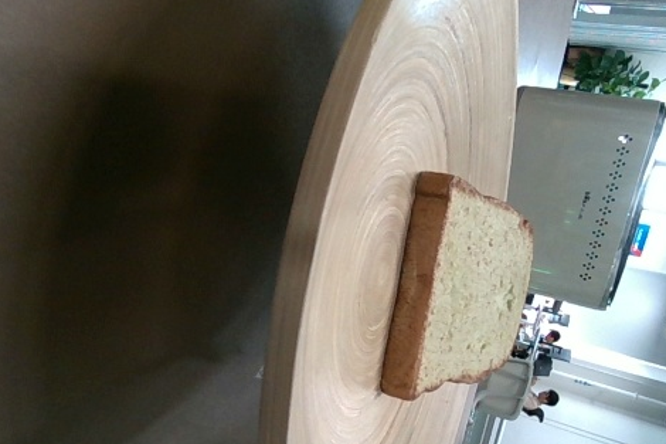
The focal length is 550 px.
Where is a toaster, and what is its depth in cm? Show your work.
Location: (587, 199)
Edges: (569, 302), (593, 93)
Size in the image = sqrt((593 - 569)^2 + (302 - 93)^2) = 210 px
Actual size ≈ 24.4 cm
Distance = focal length * actual size / size in the image = 550 * 24.4 / 210 = 63.9 cm
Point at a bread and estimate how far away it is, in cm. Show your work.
Location: (465, 292)
Edges: (445, 382), (479, 193)
Size in the image = sqrt((479 - 445)^2 + (382 - 193)^2) = 192 px
Actual size ≈ 9.1 cm
Distance = focal length * actual size / size in the image = 550 * 9.1 / 192 = 26.1 cm
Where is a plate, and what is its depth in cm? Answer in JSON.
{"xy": [381, 268], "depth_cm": 22.2}
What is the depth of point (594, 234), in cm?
63.8
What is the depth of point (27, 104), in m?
0.123
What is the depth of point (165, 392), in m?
0.198
